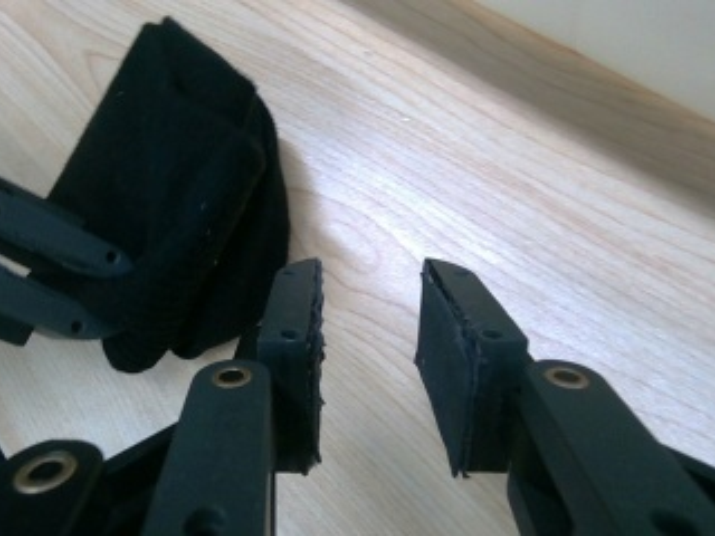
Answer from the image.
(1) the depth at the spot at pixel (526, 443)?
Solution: That's 2.8 inches.
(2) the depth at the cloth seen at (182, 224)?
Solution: That's 4.9 inches.
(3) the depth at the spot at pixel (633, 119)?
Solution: That's 5.6 inches.
